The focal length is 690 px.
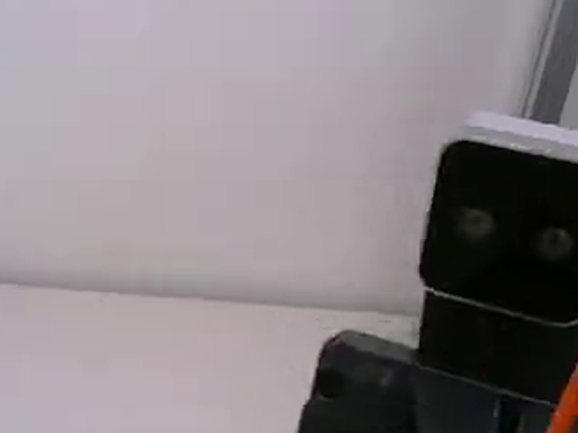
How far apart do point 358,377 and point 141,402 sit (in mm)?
611

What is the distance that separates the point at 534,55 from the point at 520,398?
770 mm

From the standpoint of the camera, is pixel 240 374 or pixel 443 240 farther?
pixel 240 374

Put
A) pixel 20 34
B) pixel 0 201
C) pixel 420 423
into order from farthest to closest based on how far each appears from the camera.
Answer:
pixel 0 201 → pixel 20 34 → pixel 420 423

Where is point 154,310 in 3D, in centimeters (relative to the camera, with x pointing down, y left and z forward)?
(12.5, 17.8, 91.6)

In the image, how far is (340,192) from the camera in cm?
91.5

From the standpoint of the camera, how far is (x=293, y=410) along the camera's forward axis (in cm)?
75.8

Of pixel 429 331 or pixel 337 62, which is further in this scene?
pixel 337 62

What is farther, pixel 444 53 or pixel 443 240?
pixel 444 53

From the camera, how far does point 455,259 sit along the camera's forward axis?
16.5 cm

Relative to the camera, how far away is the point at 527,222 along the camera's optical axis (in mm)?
155

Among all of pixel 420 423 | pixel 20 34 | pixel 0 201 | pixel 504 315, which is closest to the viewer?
pixel 420 423

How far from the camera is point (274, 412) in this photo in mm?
750

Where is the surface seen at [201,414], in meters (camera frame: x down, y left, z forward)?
(0.212, 0.093, 0.732)

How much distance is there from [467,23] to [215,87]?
31.5 cm

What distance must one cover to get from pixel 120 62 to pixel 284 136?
0.704ft

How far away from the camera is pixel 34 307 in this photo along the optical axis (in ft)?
2.89

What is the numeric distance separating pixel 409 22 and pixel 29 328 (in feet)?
1.93

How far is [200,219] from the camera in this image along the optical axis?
91.5 cm

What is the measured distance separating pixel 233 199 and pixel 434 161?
0.27 metres

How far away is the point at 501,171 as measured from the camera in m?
0.15

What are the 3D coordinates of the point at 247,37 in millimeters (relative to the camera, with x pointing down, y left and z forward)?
(-210, 48, 822)

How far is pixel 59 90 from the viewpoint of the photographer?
83.2 centimetres
